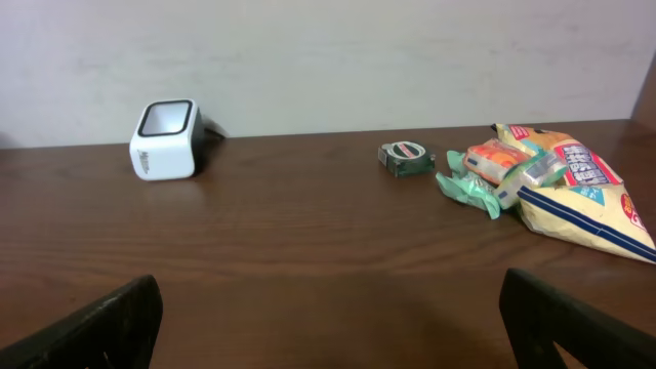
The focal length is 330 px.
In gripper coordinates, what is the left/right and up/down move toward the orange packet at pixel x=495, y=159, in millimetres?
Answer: 203 millimetres to the right, then 68 millimetres down
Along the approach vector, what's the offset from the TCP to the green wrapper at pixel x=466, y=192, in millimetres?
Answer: 294 millimetres
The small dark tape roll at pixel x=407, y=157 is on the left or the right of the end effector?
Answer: Right
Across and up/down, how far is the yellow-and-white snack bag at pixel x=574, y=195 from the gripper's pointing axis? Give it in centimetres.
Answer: 25.4 centimetres to the right, then 8.0 centimetres down
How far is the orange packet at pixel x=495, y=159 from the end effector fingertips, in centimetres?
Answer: 37.2 centimetres
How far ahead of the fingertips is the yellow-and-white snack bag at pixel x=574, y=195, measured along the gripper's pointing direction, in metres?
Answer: 0.232 metres
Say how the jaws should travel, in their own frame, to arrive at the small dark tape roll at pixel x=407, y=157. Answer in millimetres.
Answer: 116 millimetres to the right, then 94 millimetres down, then 380 millimetres forward
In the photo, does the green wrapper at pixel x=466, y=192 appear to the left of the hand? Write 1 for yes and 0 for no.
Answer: 0
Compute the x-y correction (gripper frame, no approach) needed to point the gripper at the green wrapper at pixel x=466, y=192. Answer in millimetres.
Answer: 171 millimetres to the right, then 107 millimetres down
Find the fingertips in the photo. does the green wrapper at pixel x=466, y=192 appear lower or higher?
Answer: Higher
